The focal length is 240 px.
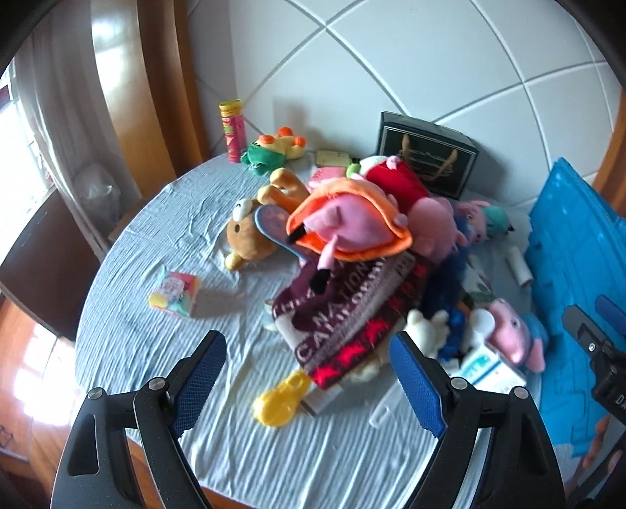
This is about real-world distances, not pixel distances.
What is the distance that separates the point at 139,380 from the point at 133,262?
28.5 cm

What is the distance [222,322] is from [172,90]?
75.4cm

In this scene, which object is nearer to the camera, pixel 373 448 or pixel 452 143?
pixel 373 448

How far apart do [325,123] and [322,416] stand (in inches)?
30.02

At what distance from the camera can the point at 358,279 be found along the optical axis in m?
0.29

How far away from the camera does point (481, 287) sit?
0.35 meters

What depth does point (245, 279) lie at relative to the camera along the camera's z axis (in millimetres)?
436

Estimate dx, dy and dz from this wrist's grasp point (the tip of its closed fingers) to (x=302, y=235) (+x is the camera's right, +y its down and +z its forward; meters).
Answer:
(-0.007, -0.069, 0.124)

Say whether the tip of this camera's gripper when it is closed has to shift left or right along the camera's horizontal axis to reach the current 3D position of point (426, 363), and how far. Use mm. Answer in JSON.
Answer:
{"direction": "right", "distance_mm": 47}

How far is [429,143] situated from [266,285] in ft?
1.72

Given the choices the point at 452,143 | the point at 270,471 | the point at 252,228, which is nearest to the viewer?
the point at 270,471

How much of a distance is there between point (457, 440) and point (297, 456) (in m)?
0.30

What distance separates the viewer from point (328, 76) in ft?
1.76

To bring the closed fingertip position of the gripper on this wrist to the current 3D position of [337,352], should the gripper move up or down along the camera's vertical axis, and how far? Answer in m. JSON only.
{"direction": "down", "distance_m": 0.059}

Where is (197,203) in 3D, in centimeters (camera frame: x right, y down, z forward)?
(-29.9, -17.2, 58.2)

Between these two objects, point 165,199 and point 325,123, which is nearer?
point 165,199

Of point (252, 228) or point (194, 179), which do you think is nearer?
point (252, 228)

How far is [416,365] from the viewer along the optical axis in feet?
0.28

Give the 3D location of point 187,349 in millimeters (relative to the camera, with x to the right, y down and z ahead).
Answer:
(-204, 138, 351)

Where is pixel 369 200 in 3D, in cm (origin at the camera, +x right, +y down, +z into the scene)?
(6.2, -6.8, 23.5)

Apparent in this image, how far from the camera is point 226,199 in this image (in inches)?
23.10

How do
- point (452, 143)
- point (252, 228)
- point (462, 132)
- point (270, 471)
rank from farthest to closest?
point (462, 132)
point (452, 143)
point (252, 228)
point (270, 471)

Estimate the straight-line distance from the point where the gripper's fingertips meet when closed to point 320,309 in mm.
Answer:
160

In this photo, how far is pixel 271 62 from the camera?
1.732 ft

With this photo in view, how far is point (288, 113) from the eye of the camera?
66.4 cm

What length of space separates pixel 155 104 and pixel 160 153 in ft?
0.67

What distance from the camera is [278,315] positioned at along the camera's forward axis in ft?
0.97
